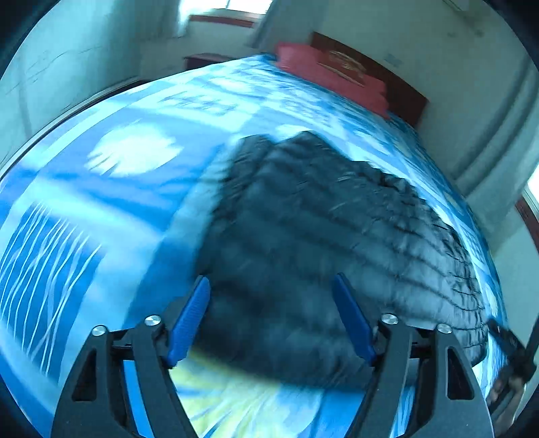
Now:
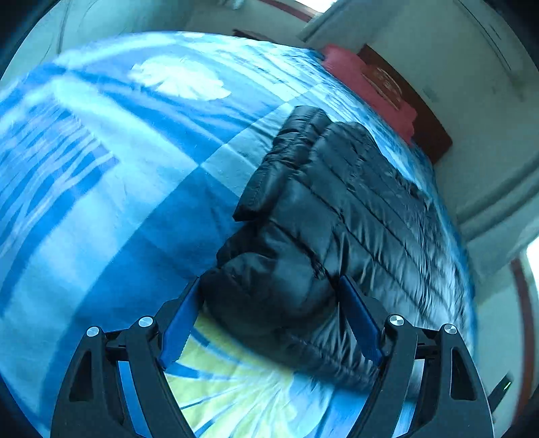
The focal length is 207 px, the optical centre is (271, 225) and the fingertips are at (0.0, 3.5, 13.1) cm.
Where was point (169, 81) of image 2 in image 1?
[124, 159]
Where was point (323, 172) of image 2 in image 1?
[254, 220]
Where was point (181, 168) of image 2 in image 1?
[150, 243]
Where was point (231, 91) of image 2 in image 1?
[179, 147]
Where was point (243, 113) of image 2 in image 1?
[191, 168]
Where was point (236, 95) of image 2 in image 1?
[184, 149]
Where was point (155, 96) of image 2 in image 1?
[115, 179]
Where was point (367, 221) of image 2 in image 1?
[307, 250]
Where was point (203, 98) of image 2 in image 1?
[155, 167]
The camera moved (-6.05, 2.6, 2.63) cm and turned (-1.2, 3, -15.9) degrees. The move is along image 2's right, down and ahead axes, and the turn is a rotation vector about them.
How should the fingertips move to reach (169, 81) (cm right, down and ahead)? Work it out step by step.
In image 1: (124, 159)
Lens distortion: too large to triangulate
Depth by eye ≈ 19.1 cm
Right of the camera ≈ -13.0 cm
Down from the camera ≈ -18.2 cm
Offset = (right, down, depth) - fingertips = (-13.0, -18.2, 19.1) - (0.0, 3.5, 13.1) = (-13.0, -21.7, 6.0) cm
If I closed now, would that point be between the fingertips? no
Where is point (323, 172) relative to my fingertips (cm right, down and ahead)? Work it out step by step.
In image 1: (254, 220)
Lens distortion: small
Corrected for the turn = (254, 220) rotated by (1.2, -3, 15.9) degrees = (246, 210)
Disparity in x = 246 - 323 = -77 px
Pixels from centre = 246 - 271 = -25 px
Depth = (focal length · move right - pixels from centre · move ahead) / disparity = (207 · (-6.05) - (-25) · 2.63) / (-77) = (-1252.35 - (-65.75)) / (-77) = -1186.6 / (-77) = 15.4 cm
Right of the camera ≈ 4.0 cm
Down from the camera ≈ -4.1 cm
Offset = (right, down, depth) - fingertips = (4.0, -4.1, 15.4) - (0.0, 3.5, 13.1) = (4.0, -7.6, 2.3) cm
If I closed now, would that point be between the fingertips? no
